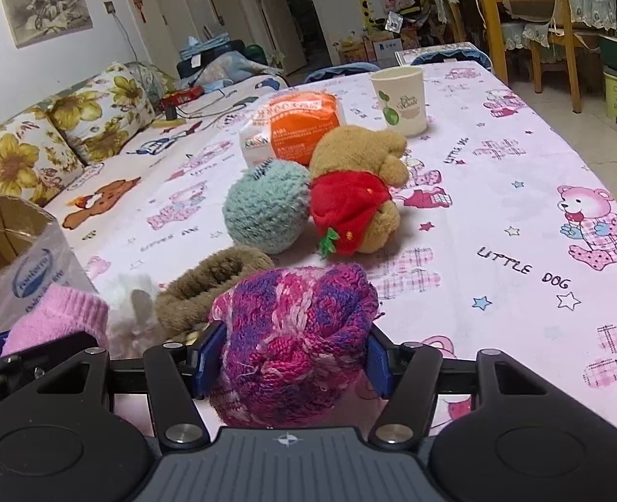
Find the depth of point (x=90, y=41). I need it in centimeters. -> 143.3 centimeters
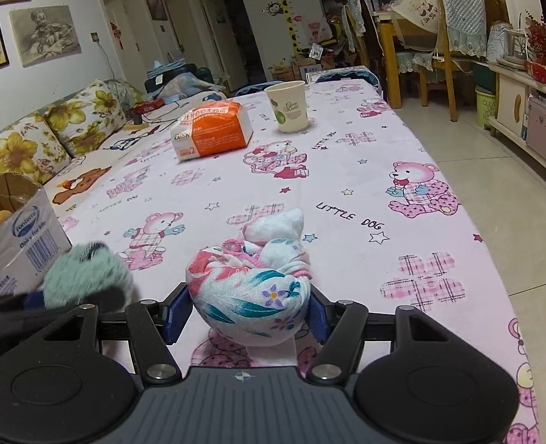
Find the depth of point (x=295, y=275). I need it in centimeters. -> 11.8 centimeters
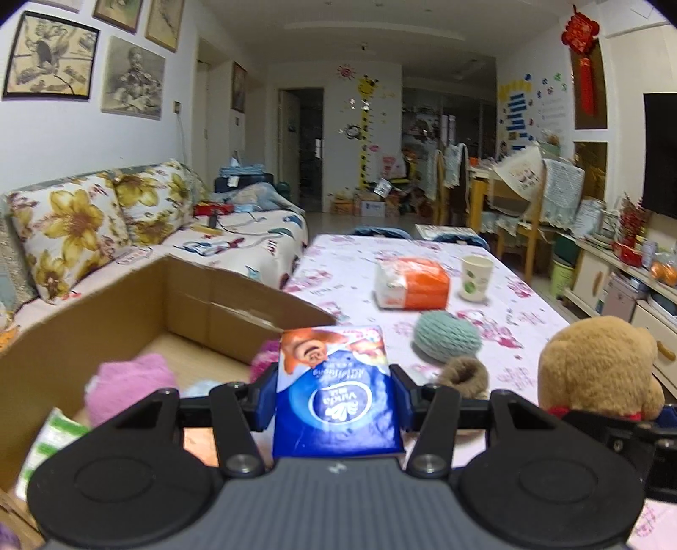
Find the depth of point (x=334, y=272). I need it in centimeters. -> 70.5 centimeters
